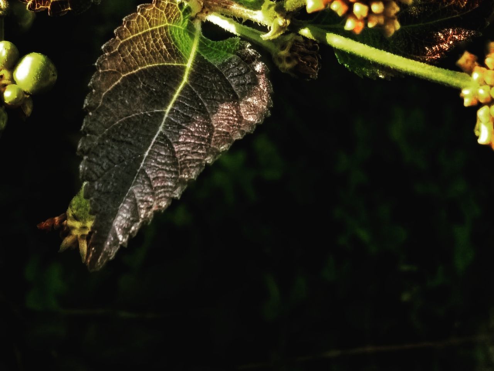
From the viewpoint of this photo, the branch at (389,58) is 0.134 metres away.
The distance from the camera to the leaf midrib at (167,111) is 0.133 metres.
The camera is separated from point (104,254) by 0.124 metres.
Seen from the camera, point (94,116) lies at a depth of 0.129 metres.
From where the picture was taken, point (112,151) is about 0.128 metres away.
